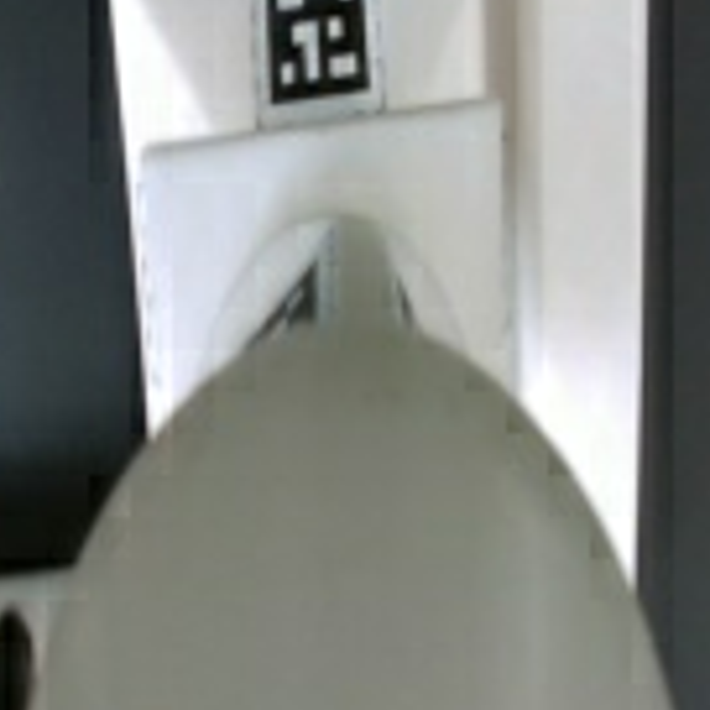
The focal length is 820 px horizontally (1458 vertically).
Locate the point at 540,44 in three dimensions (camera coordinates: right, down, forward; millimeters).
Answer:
(36, -34, 159)

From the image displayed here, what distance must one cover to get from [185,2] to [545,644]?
0.407 feet

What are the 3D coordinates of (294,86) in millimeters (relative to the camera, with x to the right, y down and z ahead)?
(-12, -31, 165)

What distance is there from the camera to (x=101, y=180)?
18.9 centimetres

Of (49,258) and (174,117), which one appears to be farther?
(49,258)

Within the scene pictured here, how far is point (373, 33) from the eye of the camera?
6.58 inches

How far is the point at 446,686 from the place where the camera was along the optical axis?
0.07 meters

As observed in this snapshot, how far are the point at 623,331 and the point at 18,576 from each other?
0.484ft

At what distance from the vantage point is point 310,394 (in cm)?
7.4

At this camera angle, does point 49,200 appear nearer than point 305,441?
No

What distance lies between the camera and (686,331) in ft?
0.67

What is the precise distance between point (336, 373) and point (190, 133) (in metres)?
0.10

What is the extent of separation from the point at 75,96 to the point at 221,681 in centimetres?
13.6

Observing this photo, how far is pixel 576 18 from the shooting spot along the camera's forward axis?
0.517 feet

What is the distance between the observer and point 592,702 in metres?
0.07

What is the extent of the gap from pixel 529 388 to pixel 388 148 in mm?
70

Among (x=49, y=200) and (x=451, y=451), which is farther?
(x=49, y=200)

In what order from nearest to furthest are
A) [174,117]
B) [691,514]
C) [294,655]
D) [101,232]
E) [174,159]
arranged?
[294,655], [174,159], [174,117], [101,232], [691,514]

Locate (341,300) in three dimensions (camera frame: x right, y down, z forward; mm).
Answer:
(-2, -4, 105)

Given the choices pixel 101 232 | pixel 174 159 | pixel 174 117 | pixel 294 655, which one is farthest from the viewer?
pixel 101 232

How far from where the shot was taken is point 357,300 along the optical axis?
0.342 feet

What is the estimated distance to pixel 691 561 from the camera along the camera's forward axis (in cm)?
21.8
